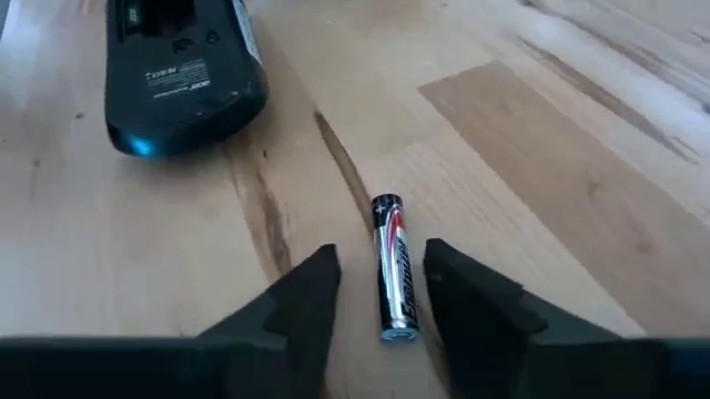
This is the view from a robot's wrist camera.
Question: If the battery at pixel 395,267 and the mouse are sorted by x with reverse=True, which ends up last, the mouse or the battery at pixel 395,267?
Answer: the mouse

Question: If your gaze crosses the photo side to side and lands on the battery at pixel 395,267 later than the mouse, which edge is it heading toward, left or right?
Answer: right

